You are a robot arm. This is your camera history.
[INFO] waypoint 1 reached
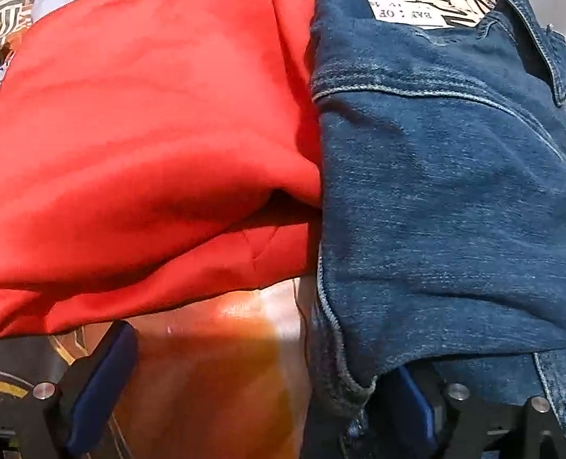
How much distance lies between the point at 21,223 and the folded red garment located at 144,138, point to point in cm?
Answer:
Approximately 5.7 centimetres.
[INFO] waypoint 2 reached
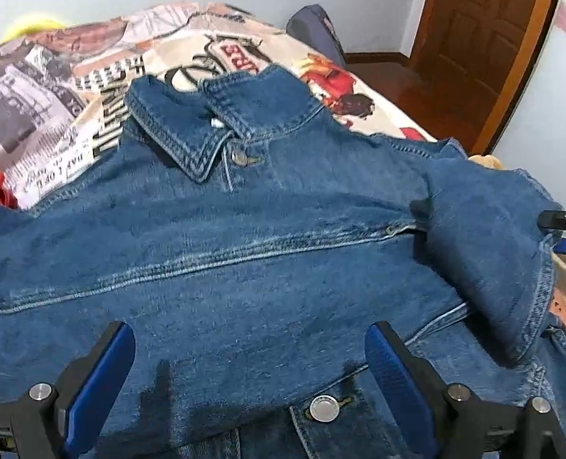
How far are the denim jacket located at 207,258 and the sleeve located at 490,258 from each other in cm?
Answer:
Approximately 18.5 centimetres.
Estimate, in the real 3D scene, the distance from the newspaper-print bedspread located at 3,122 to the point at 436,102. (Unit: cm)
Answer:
Approximately 190.0 centimetres.
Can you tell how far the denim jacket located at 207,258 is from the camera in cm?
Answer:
Approximately 19.9 centimetres.
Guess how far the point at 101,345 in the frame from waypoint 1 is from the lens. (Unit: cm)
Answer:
Approximately 8.3 centimetres.
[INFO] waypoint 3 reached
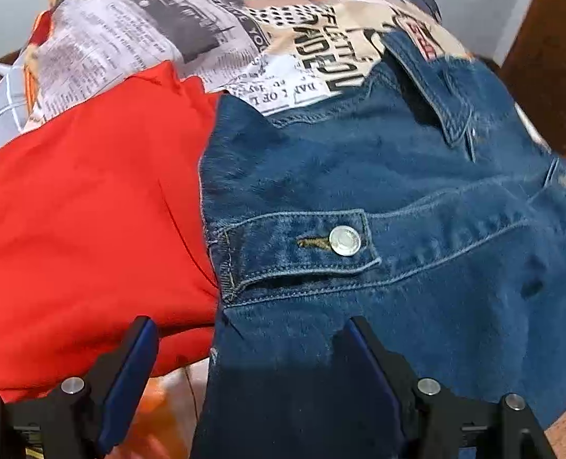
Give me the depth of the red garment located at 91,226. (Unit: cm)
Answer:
Approximately 18.2 centimetres.
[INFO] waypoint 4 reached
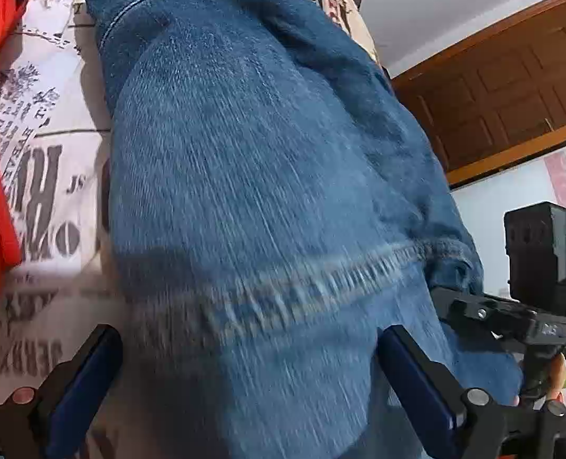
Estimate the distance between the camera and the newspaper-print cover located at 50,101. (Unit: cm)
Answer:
Approximately 11.8 centimetres.
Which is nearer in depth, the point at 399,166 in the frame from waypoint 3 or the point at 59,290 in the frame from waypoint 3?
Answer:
The point at 59,290 in the frame from waypoint 3.
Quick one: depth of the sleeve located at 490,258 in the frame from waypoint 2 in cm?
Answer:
Approximately 17.8 centimetres.
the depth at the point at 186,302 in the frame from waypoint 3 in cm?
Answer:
Approximately 17.8 centimetres.
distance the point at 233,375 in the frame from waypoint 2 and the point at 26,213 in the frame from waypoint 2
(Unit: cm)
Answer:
Approximately 23.1 centimetres.
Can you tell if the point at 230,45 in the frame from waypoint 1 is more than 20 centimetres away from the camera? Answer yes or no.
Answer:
No.
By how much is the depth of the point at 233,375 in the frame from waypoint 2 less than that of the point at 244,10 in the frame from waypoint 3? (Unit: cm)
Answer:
24.2 centimetres.
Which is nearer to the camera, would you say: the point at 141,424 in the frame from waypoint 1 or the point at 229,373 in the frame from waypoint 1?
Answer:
The point at 141,424 in the frame from waypoint 1.
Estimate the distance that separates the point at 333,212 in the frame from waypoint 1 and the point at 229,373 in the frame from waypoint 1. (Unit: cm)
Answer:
Approximately 7.1 centimetres.
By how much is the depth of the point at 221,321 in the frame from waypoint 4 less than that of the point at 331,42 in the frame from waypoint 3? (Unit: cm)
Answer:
27.6 centimetres.
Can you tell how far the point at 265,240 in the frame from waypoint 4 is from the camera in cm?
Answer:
Approximately 9.1 centimetres.
